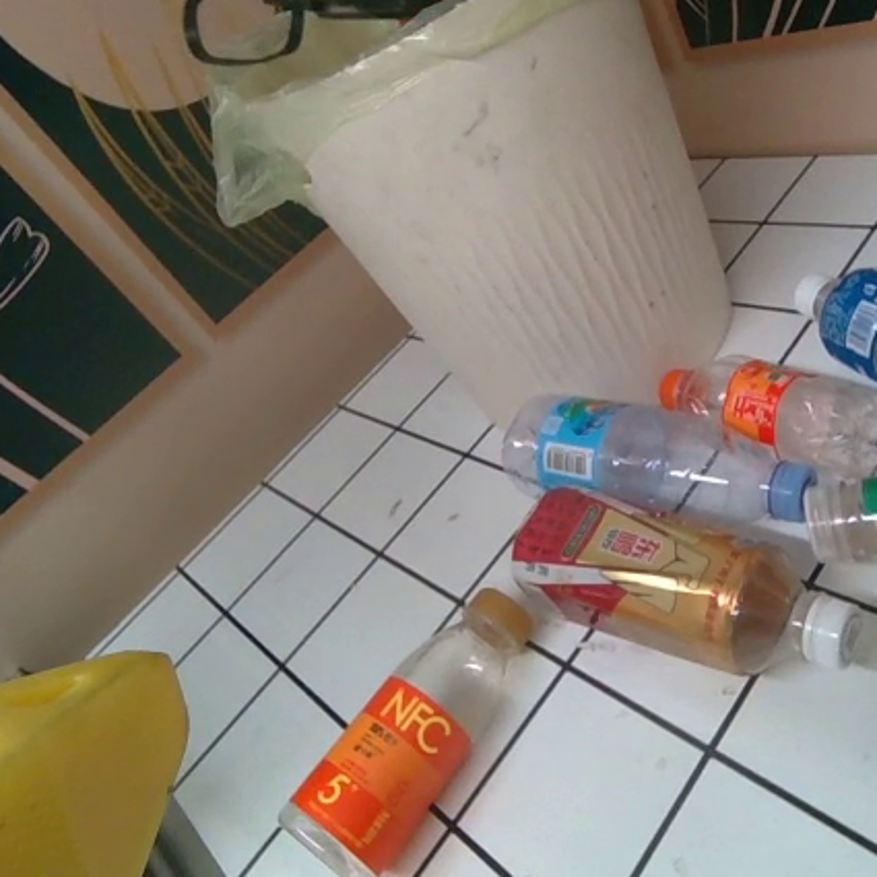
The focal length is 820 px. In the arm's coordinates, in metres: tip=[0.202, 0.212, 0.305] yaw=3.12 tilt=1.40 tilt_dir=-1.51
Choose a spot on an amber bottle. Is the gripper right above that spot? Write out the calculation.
Amber bottle: at (663, 589)
Going straight down, the gripper lands: below the picture
Offset right in the picture ≈ -0.055 m
Offset up in the picture ≈ 0.200 m
Picture right, in the arm's axes = (cos(yaw), sin(yaw)) = (cos(3.12), sin(3.12)) = (-1.000, 0.022)
Picture up, in the arm's axes = (-sin(yaw), cos(yaw)) = (-0.022, -1.000)
Move = offset right × picture right + offset up × picture up = -0.055 × (-1.000, 0.022) + 0.200 × (-0.022, -1.000) = (0.051, -0.201) m
Target = tip + move = (0.202, 0.212) + (0.051, -0.201) = (0.253, 0.011) m
Length of the move = √(0.051² + (-0.201)²) = 0.207 m
Lined up (within 0.02 m)? 0.207 ≥ 0.02, so no
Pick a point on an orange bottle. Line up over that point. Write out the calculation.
Orange bottle: at (397, 764)
Going straight down, the gripper lands: below the picture
Offset right in the picture ≈ -0.203 m
Offset up in the picture ≈ 0.152 m
Picture right, in the arm's axes = (cos(yaw), sin(yaw)) = (cos(3.12), sin(3.12)) = (-1.000, 0.022)
Picture up, in the arm's axes = (-sin(yaw), cos(yaw)) = (-0.022, -1.000)
Move = offset right × picture right + offset up × picture up = -0.203 × (-1.000, 0.022) + 0.152 × (-0.022, -1.000) = (0.200, -0.156) m
Target = tip + move = (0.202, 0.212) + (0.200, -0.156) = (0.402, 0.056) m
Length of the move = √(0.200² + (-0.156)²) = 0.254 m
Lined up before moving (within 0.02 m)? 0.254 ≥ 0.02, so no
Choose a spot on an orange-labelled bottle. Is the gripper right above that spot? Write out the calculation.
Orange-labelled bottle: at (778, 403)
Going straight down, the gripper lands: below the picture
Offset right in the picture ≈ 0.022 m
Offset up in the picture ≈ 0.304 m
Picture right, in the arm's axes = (cos(yaw), sin(yaw)) = (cos(3.12), sin(3.12)) = (-1.000, 0.022)
Picture up, in the arm's axes = (-sin(yaw), cos(yaw)) = (-0.022, -1.000)
Move = offset right × picture right + offset up × picture up = 0.022 × (-1.000, 0.022) + 0.304 × (-0.022, -1.000) = (-0.029, -0.304) m
Target = tip + move = (0.202, 0.212) + (-0.029, -0.304) = (0.173, -0.092) m
Length of the move = √((-0.029)² + (-0.304)²) = 0.305 m
Lined up (within 0.02 m)? 0.305 ≥ 0.02, so no
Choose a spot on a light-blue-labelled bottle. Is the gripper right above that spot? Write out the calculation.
Light-blue-labelled bottle: at (626, 448)
Going straight down, the gripper lands: below the picture
Offset right in the picture ≈ -0.067 m
Offset up in the picture ≈ 0.303 m
Picture right, in the arm's axes = (cos(yaw), sin(yaw)) = (cos(3.12), sin(3.12)) = (-1.000, 0.022)
Picture up, in the arm's axes = (-sin(yaw), cos(yaw)) = (-0.022, -1.000)
Move = offset right × picture right + offset up × picture up = -0.067 × (-1.000, 0.022) + 0.303 × (-0.022, -1.000) = (0.060, -0.304) m
Target = tip + move = (0.202, 0.212) + (0.060, -0.304) = (0.262, -0.092) m
Length of the move = √(0.060² + (-0.304)²) = 0.310 m
Lined up (within 0.02 m)? 0.310 ≥ 0.02, so no
